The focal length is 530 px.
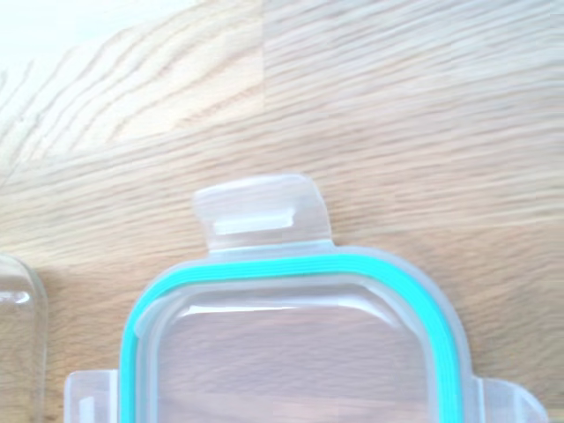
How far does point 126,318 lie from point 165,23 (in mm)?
123

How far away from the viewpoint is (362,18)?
0.601 feet

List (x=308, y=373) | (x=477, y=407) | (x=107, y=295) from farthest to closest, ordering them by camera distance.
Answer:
(x=107, y=295), (x=308, y=373), (x=477, y=407)

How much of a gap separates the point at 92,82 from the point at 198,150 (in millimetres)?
70

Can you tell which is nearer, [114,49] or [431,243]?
[431,243]

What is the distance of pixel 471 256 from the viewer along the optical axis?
158 millimetres

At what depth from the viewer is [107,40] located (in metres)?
0.237

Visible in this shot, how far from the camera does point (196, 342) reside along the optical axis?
0.647 feet

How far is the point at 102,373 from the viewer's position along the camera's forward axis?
209 millimetres

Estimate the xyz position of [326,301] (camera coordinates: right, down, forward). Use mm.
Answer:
(12, 29, 176)

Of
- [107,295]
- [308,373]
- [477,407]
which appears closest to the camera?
[477,407]

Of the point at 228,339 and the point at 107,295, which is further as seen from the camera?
the point at 107,295

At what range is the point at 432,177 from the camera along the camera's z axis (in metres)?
0.166

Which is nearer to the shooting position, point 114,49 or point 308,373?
point 308,373

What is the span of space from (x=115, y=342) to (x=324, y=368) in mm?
93

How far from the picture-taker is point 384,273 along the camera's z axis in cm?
15.9

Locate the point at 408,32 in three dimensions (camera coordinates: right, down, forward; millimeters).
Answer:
(39, -60, 175)

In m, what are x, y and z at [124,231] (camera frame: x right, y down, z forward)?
(-0.069, 0.007, 0.221)

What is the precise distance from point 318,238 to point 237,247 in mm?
33

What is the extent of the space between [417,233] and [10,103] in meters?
0.211

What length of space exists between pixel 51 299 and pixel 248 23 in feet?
0.478

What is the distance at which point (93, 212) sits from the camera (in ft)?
0.753

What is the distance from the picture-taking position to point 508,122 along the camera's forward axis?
0.158 meters
